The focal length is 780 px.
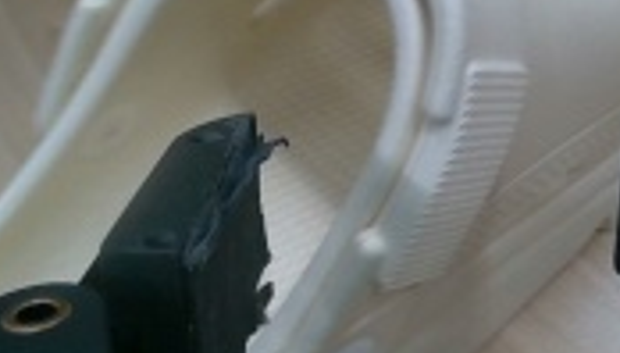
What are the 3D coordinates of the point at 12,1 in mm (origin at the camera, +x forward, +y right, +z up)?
(286, -107, 64)

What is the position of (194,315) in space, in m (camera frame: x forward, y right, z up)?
(0.075, -0.011, -0.013)

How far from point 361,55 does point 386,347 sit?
0.346 feet

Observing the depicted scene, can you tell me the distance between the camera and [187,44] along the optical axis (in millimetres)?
175

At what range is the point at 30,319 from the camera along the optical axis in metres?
0.073

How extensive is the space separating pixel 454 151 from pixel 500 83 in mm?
12

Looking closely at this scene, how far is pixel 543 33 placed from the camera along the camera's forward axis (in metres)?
0.131

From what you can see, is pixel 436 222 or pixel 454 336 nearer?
pixel 436 222

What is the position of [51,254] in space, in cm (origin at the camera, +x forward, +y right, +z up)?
(19.4, -6.2, -1.9)

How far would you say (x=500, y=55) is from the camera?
0.110 meters

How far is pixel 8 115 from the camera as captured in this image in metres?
0.261

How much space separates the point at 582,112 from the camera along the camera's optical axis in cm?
14.4

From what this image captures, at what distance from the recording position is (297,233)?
20.9 centimetres

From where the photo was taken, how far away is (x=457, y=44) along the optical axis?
0.105m

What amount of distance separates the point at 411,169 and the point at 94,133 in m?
0.091

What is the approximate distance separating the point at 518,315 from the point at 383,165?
8.3cm

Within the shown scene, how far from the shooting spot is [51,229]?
19.1 centimetres

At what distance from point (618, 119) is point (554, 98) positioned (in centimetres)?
2.2
